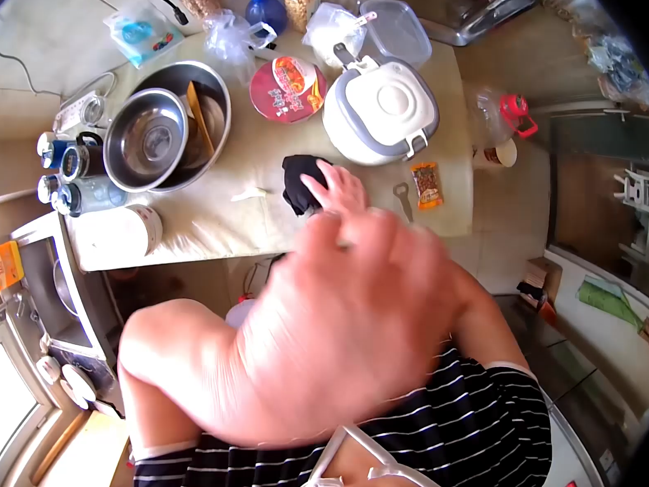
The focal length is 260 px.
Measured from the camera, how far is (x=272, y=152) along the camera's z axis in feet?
1.68

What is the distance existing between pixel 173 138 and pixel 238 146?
14.5 cm

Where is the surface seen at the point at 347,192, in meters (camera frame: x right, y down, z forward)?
(0.040, -0.086, 0.421)

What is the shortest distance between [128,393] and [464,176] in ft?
2.41

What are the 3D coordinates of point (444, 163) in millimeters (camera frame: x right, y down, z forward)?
(290, -192, 539)

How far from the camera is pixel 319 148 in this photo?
516mm

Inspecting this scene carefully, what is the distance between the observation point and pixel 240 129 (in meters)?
0.49

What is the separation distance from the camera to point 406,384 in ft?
0.29

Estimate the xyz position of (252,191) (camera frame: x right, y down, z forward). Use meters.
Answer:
(-0.156, -0.113, 0.530)

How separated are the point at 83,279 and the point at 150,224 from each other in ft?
1.42

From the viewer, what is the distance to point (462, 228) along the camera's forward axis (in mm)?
588

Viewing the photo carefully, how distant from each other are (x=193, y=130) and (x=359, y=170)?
0.38 metres

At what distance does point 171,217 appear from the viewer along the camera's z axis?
1.746 feet

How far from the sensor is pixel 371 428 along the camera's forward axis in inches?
6.33

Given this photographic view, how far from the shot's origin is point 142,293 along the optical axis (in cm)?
156.9

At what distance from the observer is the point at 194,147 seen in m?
0.48
